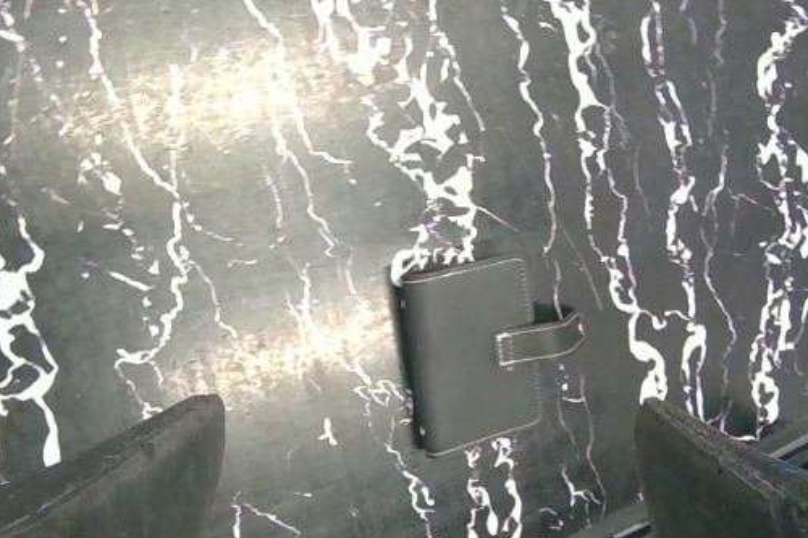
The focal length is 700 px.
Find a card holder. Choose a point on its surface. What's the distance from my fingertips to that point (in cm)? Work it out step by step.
Where the fingertips would meet: at (425, 413), depth ≈ 14.9 cm
Card holder: at (475, 340), depth ≈ 38.8 cm
Ahead = object depth - fingertip depth = 38.8 - 14.9 = 23.9 cm
Right of the fingertips ≈ 2.4 cm
Down from the fingertips ≈ -1.2 cm
Distance = √(ahead² + right² + down²) = √(23.9² + 2.4² + (-1.2)²) = 24.1 cm
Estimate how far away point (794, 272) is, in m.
0.513
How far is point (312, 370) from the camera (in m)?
0.369
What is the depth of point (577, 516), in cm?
46.6
